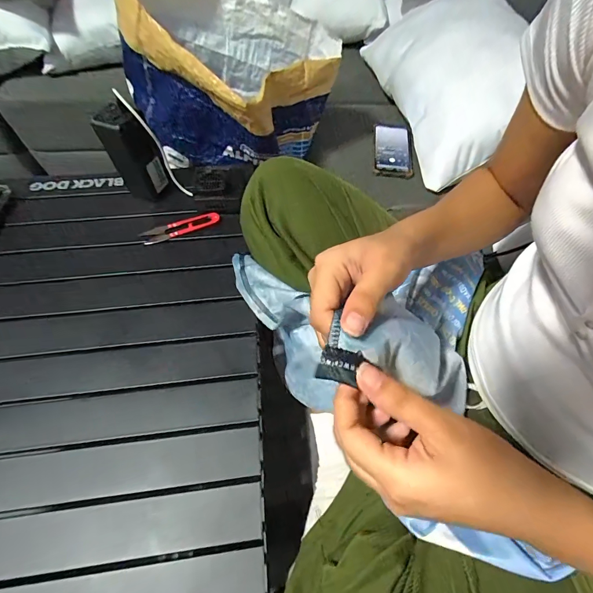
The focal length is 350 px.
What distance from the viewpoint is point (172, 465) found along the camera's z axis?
15.47 inches

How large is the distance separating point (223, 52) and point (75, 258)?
46.8 cm

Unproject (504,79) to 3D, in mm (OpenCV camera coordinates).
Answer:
(371, -382, 608)

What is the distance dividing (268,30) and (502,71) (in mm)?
421

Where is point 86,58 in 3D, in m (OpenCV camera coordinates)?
(-0.480, -0.550, 0.902)

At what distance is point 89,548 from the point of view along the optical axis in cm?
35.5

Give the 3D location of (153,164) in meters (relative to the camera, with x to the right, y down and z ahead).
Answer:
(-0.218, -0.204, 0.588)

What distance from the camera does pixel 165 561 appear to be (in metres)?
0.346

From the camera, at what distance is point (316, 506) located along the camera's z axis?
405 mm

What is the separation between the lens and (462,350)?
0.364 metres

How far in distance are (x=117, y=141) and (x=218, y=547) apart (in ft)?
1.756

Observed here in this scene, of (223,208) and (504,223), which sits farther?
(223,208)

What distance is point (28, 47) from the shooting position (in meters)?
0.852

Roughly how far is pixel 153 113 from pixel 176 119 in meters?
0.046

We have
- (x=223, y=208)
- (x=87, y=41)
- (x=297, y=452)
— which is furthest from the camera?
(x=87, y=41)

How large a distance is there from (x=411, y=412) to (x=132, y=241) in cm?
52.3

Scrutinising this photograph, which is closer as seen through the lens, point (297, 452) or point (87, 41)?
point (297, 452)

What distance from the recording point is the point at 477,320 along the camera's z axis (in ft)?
1.187

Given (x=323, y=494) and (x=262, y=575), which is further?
(x=323, y=494)

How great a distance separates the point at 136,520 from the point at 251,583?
0.431 ft

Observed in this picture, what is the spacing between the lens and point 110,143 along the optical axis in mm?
543

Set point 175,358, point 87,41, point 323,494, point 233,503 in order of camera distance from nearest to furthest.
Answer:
point 233,503
point 323,494
point 175,358
point 87,41

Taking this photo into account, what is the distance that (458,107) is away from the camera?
622 millimetres
